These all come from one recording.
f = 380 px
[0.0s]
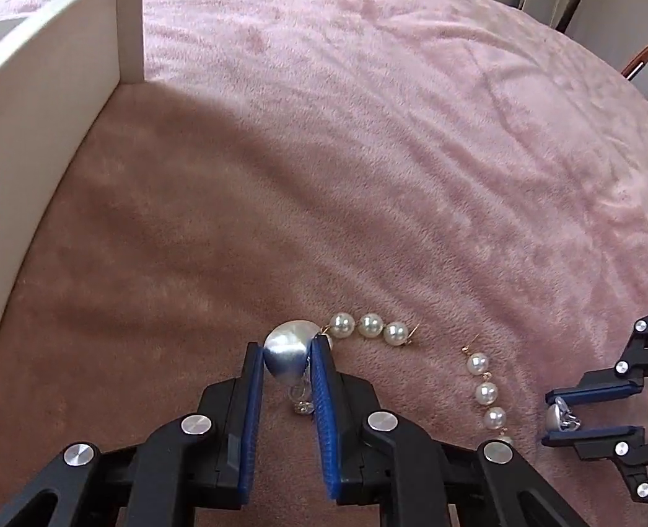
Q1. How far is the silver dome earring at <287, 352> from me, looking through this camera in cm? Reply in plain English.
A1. Roughly 12.3 cm.

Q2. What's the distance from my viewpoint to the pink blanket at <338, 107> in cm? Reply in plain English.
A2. Roughly 25.6 cm.

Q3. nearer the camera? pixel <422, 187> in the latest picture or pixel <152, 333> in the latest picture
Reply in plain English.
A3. That would be pixel <152, 333> in the latest picture.

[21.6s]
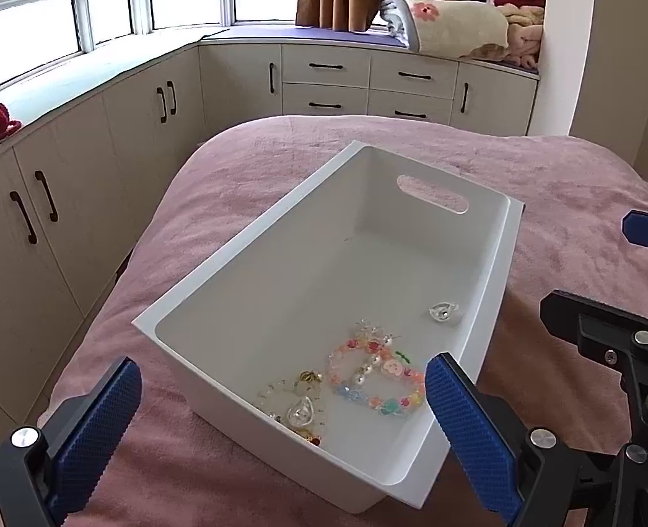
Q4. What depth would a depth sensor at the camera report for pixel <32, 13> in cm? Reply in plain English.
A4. The camera is 96.5 cm from pixel <32, 13>.

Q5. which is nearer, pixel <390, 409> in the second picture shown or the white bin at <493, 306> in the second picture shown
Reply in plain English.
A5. The white bin at <493, 306> in the second picture shown is nearer.

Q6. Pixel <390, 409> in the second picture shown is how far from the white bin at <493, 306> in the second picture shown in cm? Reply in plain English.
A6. Around 11.3 cm.

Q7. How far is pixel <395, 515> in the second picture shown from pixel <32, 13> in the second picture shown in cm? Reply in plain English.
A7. Best guess: 189.8 cm.

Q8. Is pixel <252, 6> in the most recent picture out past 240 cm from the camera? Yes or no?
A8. No.

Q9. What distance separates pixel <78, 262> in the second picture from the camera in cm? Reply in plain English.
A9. The depth is 81.6 cm.

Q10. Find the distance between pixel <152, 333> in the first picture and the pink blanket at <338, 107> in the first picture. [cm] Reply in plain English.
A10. About 19.7 cm apart.

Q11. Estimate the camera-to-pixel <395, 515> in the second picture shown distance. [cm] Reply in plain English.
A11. Roughly 21.5 cm.

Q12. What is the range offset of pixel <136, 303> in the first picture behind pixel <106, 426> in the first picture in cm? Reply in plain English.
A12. About 2.9 cm.

